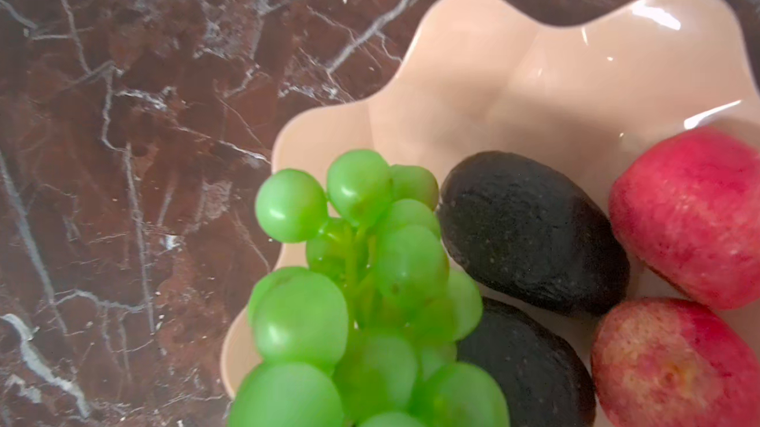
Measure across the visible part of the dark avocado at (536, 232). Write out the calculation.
Real span ≈ 5.2 cm
Edge pixels: (511, 295), (561, 173)
Span in pixels = √((561 - 511)² + (295 - 173)²) = 132 px
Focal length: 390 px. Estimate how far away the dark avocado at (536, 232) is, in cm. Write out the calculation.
Depth = focal length × real span / span in pixels = 390 × 5.2 / 132 = 15.4 cm
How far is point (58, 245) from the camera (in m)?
0.294
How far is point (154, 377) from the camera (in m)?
0.249
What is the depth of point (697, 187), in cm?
13.1
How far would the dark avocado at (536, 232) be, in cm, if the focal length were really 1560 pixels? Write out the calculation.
Depth = focal length × real span / span in pixels = 1560 × 5.2 / 132 = 61.5 cm
